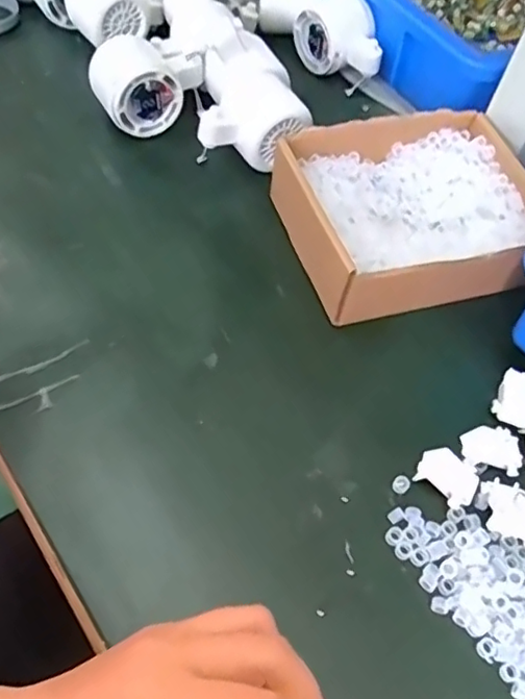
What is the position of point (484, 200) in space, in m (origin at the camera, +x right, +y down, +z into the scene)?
(0.162, -0.108, 0.457)

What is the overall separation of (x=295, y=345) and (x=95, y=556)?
0.17 meters

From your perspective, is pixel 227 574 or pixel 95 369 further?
pixel 95 369

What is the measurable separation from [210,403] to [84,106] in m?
0.30

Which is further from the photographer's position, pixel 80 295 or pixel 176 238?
pixel 176 238

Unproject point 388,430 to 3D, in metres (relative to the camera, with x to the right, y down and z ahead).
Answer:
(0.075, 0.049, 0.372)

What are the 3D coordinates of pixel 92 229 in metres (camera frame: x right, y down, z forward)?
(-0.117, -0.082, 0.441)

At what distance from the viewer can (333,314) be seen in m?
0.41

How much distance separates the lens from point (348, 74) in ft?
1.88

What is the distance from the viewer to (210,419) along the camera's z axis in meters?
0.37

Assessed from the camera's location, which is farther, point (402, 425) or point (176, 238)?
point (176, 238)

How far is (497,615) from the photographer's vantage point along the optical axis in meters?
0.31

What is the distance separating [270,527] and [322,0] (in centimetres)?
46.1

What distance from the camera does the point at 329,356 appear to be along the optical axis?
402mm

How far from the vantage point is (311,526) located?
33.4 cm

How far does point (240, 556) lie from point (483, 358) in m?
0.20

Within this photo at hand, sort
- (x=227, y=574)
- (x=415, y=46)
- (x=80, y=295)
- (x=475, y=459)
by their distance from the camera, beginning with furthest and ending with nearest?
1. (x=415, y=46)
2. (x=80, y=295)
3. (x=475, y=459)
4. (x=227, y=574)

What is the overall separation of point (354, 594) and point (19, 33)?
547 mm

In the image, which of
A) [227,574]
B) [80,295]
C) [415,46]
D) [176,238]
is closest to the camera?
[227,574]

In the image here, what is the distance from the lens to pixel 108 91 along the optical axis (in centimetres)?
47.3

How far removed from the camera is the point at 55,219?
0.44 metres

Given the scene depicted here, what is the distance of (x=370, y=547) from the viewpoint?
33.0 cm

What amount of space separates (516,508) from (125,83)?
392 millimetres
